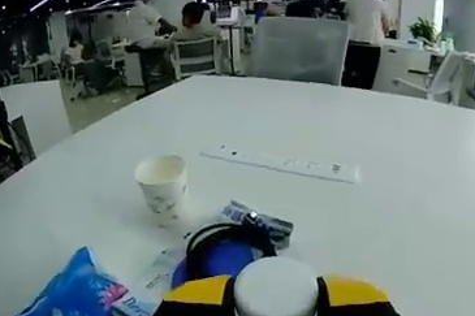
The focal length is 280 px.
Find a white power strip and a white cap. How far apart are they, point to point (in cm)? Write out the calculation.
White power strip: pixel (329, 171), depth ≈ 49.1 cm
White cap: pixel (275, 290), depth ≈ 9.6 cm
Offset in the image plane ≈ 10.6 cm
Depth offset = 49.1 − 9.6 = 39.5 cm
Distance = √(offset in the image plane² + depth offset²) = √(10.6² + 39.5²) = 40.9 cm
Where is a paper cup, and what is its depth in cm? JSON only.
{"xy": [164, 189], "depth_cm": 32.4}
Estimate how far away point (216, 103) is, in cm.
82.2
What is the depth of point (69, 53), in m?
3.56
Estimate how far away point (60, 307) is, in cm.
19.5
